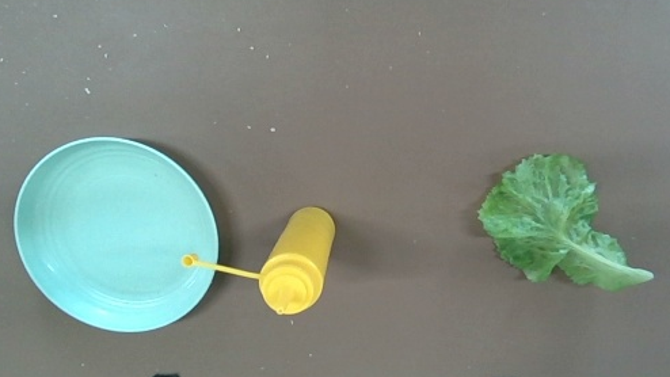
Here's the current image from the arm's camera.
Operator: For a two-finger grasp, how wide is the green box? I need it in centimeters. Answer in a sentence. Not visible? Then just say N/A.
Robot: N/A
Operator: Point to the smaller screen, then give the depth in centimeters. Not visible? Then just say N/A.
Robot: N/A
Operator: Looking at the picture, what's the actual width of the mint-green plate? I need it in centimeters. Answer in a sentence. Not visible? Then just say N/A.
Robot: To fit around the mint-green plate, the fingers should spread 19.9 cm.
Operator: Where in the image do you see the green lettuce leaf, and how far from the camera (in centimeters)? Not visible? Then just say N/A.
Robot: <548, 221>, 50.0 cm
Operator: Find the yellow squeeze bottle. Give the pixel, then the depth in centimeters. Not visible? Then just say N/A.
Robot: <299, 261>, 38.5 cm
